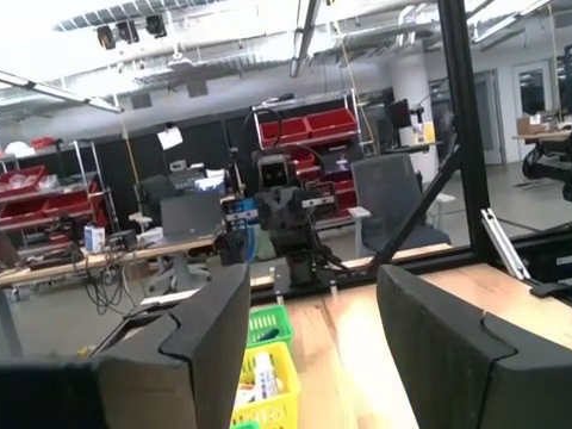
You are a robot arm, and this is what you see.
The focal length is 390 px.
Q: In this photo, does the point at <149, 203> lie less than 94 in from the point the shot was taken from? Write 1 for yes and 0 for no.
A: 0
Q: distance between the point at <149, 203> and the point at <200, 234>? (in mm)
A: 1814 mm.
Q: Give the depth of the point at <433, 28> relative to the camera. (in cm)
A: 446.0 cm.
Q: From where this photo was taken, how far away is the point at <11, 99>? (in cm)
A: 435.5 cm.
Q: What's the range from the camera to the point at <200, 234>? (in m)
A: 2.152 m.
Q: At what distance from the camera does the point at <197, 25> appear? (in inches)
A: 158.1 in.
